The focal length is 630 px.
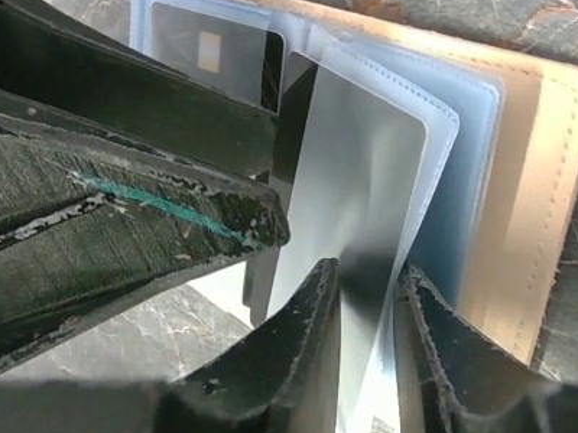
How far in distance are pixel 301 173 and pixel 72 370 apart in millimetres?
221

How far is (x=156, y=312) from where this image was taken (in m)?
0.259

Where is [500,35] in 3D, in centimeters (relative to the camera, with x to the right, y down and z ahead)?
(4.5, -3.9, 12.8)

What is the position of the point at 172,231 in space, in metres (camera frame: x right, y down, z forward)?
(-0.023, 0.003, 0.132)

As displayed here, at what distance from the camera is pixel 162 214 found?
5.12 inches

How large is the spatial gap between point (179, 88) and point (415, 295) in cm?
8.6

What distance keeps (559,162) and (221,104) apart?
87 mm

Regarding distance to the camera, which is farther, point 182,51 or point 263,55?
point 182,51

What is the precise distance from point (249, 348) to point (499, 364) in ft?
0.117

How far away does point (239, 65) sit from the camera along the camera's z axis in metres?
0.185

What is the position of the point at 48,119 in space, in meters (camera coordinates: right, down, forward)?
(-0.044, -0.018, 0.122)

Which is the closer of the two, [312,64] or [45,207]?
[45,207]

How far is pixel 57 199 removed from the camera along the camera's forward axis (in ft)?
0.416

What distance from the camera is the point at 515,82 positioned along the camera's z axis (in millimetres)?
125

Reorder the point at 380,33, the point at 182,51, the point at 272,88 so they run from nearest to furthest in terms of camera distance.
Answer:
the point at 380,33 → the point at 272,88 → the point at 182,51

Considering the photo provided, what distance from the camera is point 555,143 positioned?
12.1 centimetres

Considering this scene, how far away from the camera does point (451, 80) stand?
13.0 centimetres

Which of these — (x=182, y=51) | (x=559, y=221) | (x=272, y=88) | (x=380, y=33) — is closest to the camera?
(x=559, y=221)

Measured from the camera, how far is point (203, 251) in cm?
13.4

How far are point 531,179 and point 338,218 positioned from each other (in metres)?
0.050

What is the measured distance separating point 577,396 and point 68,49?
0.153 m

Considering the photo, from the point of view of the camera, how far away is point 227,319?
0.224 m

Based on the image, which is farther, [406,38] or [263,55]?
[263,55]
